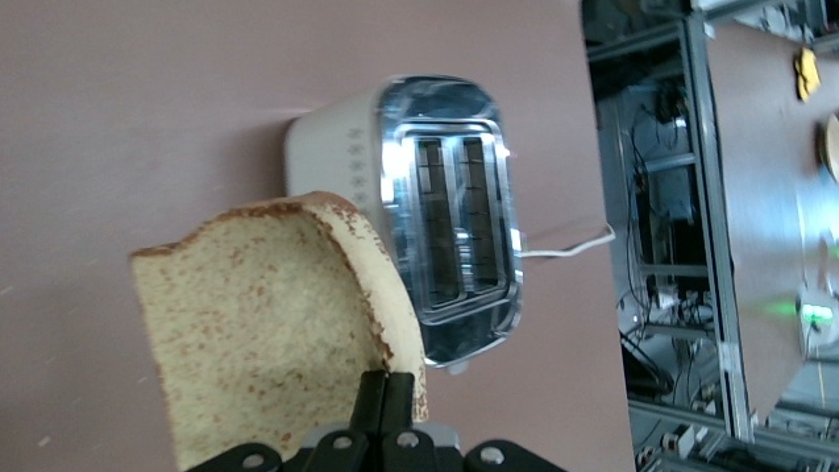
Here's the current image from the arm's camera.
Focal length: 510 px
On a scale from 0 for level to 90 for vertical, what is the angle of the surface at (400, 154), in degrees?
5 deg
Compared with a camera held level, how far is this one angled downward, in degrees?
49 deg
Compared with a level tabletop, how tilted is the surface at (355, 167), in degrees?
88 deg
